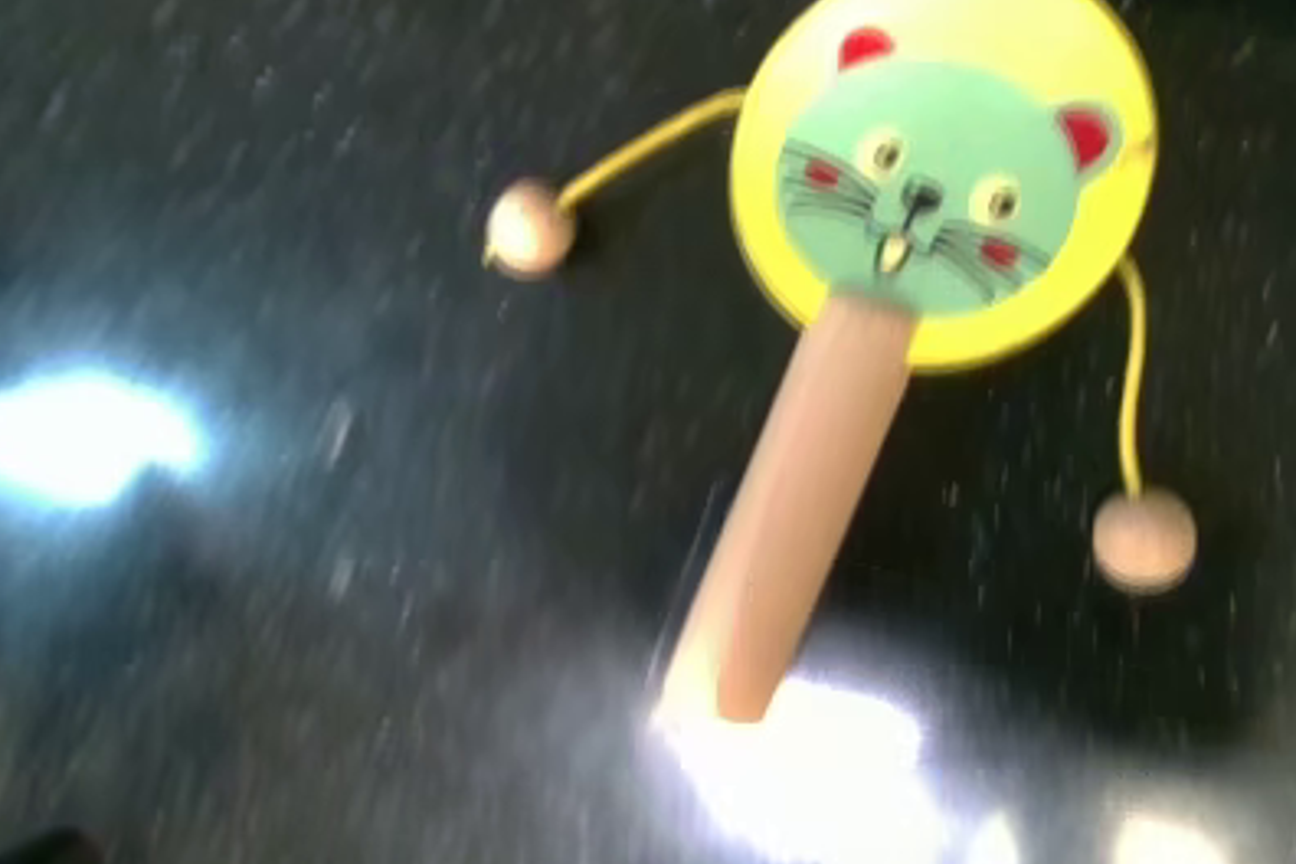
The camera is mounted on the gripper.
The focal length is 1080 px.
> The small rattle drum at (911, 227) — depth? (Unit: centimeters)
13.1
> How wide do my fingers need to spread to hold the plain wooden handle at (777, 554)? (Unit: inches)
0.6
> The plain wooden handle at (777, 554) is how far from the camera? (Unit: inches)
5.4
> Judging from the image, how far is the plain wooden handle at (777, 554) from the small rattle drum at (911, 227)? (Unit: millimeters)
44
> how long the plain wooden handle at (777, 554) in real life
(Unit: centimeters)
5.7
